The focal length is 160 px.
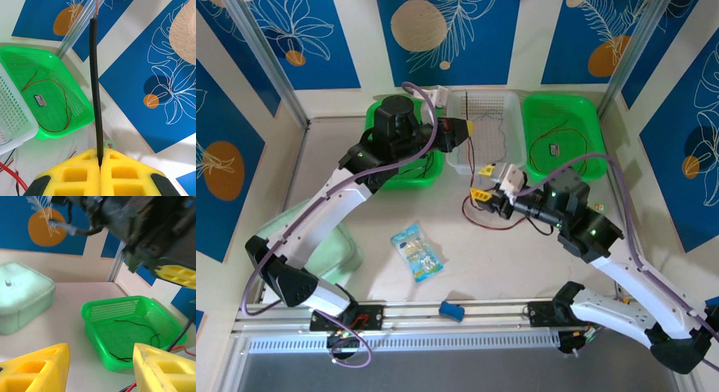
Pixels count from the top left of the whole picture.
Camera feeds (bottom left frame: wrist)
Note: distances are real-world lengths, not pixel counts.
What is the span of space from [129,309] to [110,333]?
161 millimetres

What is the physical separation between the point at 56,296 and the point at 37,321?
0.572ft

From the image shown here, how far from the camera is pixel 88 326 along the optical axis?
49.7cm

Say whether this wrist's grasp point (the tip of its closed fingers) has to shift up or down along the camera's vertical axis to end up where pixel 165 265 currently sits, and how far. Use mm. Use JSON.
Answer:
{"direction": "up", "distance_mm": 56}

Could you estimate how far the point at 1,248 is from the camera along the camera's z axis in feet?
2.094

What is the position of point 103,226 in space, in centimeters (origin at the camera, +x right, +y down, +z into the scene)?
(0.5, -6.4, 15.3)

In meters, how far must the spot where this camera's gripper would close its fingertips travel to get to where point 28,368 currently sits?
0.040

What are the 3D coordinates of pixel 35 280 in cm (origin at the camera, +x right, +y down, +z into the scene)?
(-23.4, -5.3, 60.5)

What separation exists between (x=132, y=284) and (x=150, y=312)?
215 millimetres

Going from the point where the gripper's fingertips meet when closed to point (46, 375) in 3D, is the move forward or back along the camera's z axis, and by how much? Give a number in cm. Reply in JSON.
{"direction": "back", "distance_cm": 3.4}

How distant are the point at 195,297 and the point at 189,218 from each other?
1.886ft

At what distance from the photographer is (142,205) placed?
9.8 cm

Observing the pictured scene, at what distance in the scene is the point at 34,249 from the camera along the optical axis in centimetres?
70.1

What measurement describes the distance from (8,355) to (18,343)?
0.139 feet

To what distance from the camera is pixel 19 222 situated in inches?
24.09

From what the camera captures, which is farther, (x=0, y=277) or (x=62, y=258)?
(x=62, y=258)

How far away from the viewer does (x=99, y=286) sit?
0.888 metres

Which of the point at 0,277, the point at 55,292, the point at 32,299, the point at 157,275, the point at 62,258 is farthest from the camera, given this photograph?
the point at 62,258

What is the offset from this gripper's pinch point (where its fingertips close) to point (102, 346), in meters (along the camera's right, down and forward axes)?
(0.009, 0.111, 0.344)

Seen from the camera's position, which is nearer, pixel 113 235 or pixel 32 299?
pixel 32 299

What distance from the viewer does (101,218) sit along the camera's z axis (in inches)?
5.75

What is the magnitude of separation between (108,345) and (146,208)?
20.56 inches

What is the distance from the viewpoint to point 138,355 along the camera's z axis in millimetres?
82

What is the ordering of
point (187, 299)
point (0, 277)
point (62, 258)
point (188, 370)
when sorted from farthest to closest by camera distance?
1. point (62, 258)
2. point (187, 299)
3. point (0, 277)
4. point (188, 370)

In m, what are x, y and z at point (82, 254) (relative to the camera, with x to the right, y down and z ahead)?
(-0.083, -0.204, 0.825)

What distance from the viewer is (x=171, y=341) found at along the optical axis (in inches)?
24.88

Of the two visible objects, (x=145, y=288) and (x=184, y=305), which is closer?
(x=184, y=305)
